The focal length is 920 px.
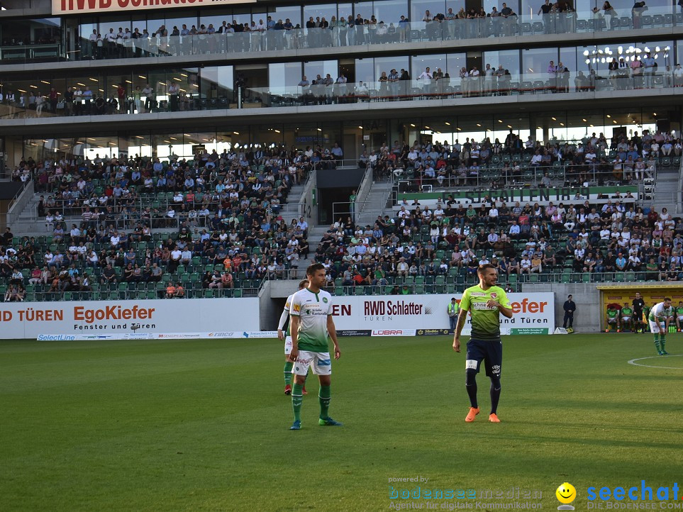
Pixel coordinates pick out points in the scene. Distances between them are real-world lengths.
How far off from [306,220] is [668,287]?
20.1 m

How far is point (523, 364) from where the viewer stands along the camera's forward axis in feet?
71.9

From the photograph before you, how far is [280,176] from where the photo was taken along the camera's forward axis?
52517mm

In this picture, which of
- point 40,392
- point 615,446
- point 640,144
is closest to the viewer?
point 615,446

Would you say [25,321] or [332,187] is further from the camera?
[332,187]

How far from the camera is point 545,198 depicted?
4642cm

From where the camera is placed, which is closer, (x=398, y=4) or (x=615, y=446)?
(x=615, y=446)

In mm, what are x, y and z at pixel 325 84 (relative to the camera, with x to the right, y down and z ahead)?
(-986, -10388, 55528)

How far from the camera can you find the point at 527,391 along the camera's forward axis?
15.8m

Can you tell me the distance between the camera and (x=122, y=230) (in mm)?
50730

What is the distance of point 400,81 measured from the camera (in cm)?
5433

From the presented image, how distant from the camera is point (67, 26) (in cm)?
6024

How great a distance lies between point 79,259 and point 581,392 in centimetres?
3536

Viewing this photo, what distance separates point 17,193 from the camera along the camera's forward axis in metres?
57.2

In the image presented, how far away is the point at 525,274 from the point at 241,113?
79.1ft

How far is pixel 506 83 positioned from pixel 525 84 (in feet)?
3.57

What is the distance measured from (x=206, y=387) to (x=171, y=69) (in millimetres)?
43704

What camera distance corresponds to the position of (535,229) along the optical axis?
138 ft

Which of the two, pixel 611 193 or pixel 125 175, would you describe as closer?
pixel 611 193

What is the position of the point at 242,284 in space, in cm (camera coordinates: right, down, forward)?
(-449, 128, 4186)

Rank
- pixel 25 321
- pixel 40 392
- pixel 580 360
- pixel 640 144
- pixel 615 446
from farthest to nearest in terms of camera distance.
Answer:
pixel 640 144, pixel 25 321, pixel 580 360, pixel 40 392, pixel 615 446

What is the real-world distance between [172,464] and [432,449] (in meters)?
2.82

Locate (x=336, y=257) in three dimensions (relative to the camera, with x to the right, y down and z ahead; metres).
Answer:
(-0.23, 0.08, 42.84)
